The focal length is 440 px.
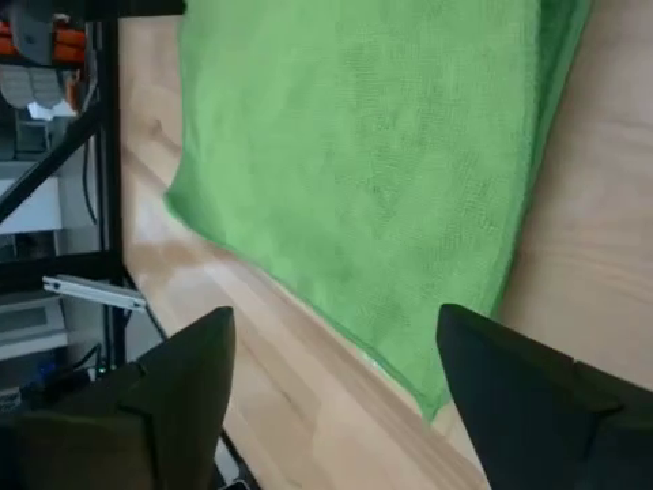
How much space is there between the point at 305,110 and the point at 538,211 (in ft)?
0.459

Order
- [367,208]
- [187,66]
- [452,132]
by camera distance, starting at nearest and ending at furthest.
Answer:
[452,132] → [367,208] → [187,66]

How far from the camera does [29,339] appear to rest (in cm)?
461.1

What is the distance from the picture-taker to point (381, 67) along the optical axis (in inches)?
7.90

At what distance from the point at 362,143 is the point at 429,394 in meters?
0.120

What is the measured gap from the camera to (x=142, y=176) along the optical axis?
1.675ft

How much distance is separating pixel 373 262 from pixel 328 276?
3.9 cm

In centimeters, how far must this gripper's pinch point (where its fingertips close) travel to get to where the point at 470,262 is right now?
8.9

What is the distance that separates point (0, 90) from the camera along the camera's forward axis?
207.1 cm

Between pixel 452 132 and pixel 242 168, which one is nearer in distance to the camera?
pixel 452 132

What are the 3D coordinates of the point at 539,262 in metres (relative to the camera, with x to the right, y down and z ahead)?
(0.073, 0.006, 0.157)

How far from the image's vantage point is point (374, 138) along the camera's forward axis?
209mm

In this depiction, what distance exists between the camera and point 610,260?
140 millimetres

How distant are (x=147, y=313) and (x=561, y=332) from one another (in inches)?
20.75

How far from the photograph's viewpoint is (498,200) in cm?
16.6

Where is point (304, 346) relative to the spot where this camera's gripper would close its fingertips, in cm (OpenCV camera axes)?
(-1.7, 4.5, 17.1)

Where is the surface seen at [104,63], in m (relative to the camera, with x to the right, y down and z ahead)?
(-0.273, -0.223, 0.519)

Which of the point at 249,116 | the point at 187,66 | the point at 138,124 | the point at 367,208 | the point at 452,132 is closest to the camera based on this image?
the point at 452,132

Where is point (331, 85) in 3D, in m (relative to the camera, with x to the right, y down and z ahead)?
(0.002, -0.082, 0.228)

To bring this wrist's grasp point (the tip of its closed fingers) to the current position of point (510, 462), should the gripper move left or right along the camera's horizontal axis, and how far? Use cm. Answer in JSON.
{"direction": "right", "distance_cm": 3.0}

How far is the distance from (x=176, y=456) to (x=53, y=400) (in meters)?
0.751

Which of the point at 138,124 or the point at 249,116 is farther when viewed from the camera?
the point at 138,124

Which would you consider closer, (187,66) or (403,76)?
(403,76)

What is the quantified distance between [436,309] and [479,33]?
0.357ft

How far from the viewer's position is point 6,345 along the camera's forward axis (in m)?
4.492

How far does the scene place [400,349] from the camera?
8.45 inches

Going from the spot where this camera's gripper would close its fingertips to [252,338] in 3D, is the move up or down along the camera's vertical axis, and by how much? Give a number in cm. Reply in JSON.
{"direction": "down", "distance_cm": 5.2}
